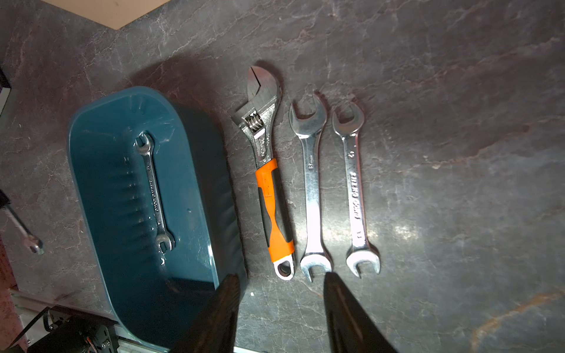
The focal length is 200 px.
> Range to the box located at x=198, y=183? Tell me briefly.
Approximately 160 mm.
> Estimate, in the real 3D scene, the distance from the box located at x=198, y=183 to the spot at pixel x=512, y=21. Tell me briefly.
About 245 mm, straight-line.
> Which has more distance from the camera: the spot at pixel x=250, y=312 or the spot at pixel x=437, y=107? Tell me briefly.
The spot at pixel x=250, y=312, by depth.
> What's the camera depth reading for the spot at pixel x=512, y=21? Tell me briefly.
The camera is 131 mm from the spot at pixel x=512, y=21.
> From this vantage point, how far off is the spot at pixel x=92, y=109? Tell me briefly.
Somewhere near 189 mm.
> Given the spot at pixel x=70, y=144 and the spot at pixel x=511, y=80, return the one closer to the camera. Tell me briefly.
It's the spot at pixel x=511, y=80.
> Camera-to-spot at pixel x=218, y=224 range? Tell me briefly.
Somewhere near 180 mm.
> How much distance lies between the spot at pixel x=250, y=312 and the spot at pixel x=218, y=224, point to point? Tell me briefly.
About 141 mm, straight-line.
